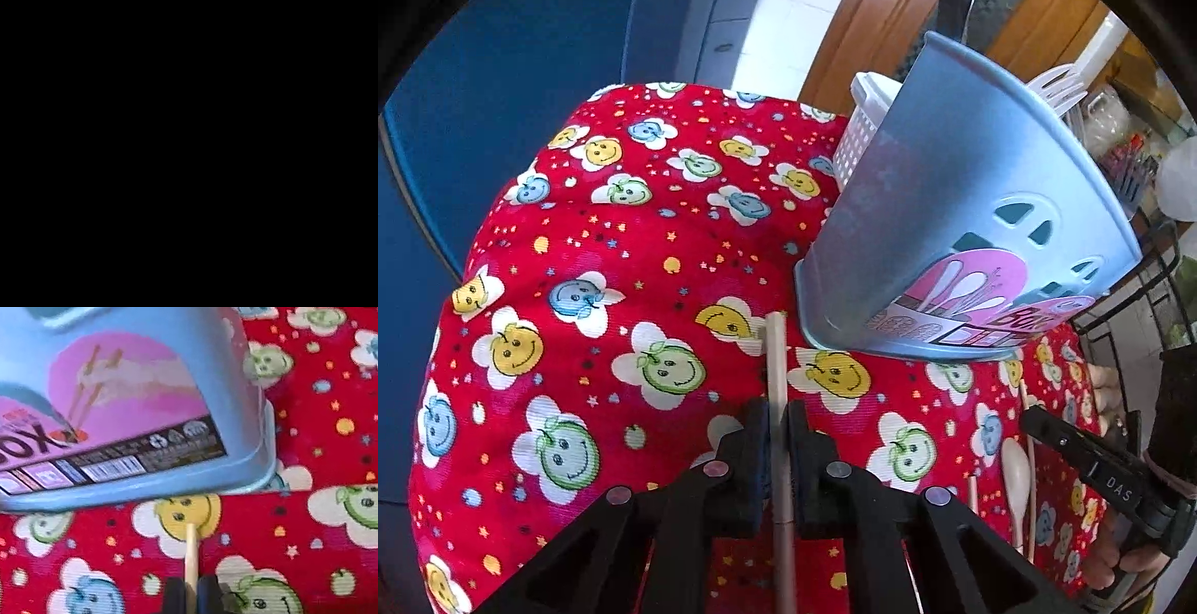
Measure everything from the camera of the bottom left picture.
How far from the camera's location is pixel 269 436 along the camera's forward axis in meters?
0.164

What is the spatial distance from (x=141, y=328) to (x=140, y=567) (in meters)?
0.094

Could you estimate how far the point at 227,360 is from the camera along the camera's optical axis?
113 mm

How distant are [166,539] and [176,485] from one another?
0.024 metres

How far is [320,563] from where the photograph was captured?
4.40 inches

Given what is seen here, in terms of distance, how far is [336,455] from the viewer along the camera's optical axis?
150 millimetres

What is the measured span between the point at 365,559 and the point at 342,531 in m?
0.013

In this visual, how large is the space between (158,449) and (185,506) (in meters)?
0.027

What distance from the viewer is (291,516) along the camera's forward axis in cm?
12.6

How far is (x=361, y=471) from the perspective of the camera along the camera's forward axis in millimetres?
140

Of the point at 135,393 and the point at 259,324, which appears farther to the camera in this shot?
the point at 259,324

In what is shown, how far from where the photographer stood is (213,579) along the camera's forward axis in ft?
0.364

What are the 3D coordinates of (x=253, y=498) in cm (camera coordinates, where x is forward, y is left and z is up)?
(13.7, -2.5, -1.5)

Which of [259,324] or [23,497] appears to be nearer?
[23,497]

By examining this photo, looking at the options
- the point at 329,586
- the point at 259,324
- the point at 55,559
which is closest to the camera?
the point at 329,586

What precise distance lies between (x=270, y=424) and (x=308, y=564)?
78 mm

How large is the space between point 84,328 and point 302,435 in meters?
0.113

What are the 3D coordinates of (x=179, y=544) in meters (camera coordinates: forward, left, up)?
(0.139, 0.004, -0.034)

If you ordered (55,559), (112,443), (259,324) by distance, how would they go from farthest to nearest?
(259,324)
(55,559)
(112,443)

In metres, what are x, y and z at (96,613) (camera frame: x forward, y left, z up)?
(0.139, 0.040, -0.064)

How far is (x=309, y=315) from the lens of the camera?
8.45 inches

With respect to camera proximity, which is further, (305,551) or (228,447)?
(228,447)

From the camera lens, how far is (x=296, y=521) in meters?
0.124
